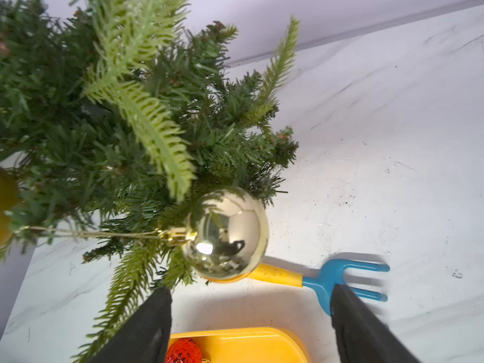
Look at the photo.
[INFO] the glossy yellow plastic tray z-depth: 13 in
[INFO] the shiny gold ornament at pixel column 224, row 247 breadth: 2 in
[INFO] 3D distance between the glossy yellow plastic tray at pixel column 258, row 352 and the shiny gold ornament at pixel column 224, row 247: 11 in
